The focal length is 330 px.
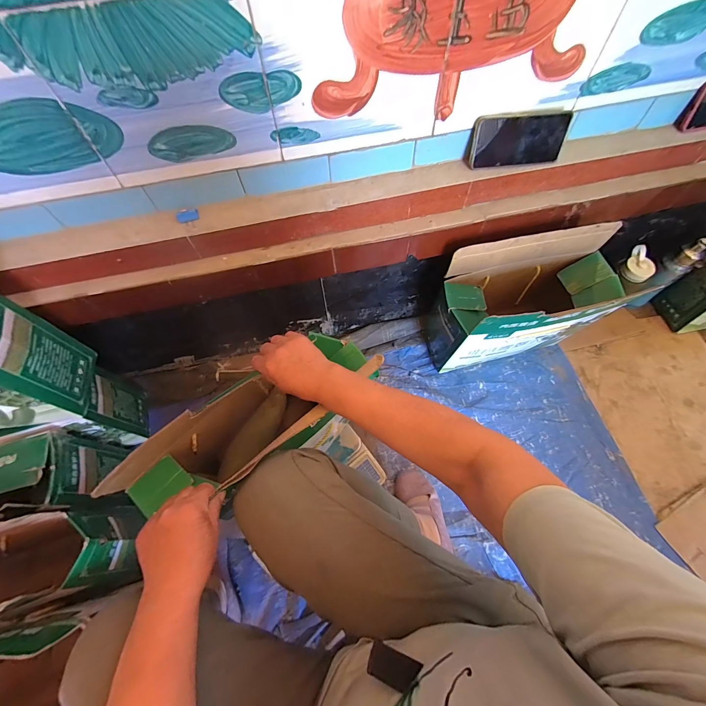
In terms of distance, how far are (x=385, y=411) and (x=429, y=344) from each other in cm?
57.3

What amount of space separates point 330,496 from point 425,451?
4.96 inches

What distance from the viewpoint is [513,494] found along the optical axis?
0.934 feet

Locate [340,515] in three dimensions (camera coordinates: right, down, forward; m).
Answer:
(-0.015, 0.182, 0.371)

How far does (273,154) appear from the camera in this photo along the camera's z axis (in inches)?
19.98

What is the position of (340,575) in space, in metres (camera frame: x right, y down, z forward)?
(-0.014, 0.235, 0.348)

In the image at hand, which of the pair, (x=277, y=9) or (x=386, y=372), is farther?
(x=386, y=372)

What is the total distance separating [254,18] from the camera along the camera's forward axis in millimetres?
370

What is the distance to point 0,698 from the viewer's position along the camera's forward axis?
605mm

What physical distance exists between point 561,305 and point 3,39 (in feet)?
3.129

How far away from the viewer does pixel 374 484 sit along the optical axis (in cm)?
50.7

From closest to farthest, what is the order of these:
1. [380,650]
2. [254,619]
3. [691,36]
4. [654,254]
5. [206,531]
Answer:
[380,650], [206,531], [691,36], [254,619], [654,254]

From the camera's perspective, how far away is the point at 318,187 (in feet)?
1.879

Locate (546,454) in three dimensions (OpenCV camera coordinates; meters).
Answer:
(0.472, 0.247, 0.802)

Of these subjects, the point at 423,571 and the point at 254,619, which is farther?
the point at 254,619

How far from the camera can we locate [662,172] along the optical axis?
626 mm

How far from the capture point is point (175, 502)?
35.9 cm

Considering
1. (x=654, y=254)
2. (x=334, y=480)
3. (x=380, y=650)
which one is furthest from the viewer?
(x=654, y=254)

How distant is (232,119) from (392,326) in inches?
24.02

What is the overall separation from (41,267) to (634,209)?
1.194 meters

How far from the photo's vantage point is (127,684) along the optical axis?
0.877 feet

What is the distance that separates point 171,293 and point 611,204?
99.7 cm

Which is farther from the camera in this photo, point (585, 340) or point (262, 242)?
point (585, 340)
